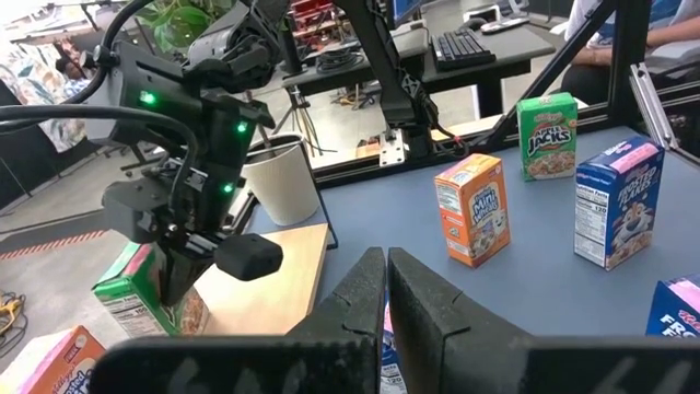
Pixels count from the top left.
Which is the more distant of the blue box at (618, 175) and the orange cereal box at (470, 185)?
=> The orange cereal box
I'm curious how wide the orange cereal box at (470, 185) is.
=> About 8 centimeters
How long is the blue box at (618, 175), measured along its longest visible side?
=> About 14 centimeters
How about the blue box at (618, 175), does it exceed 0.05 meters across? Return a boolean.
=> True
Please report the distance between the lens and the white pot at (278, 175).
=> About 58 centimeters
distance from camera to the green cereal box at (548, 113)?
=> About 50 centimeters
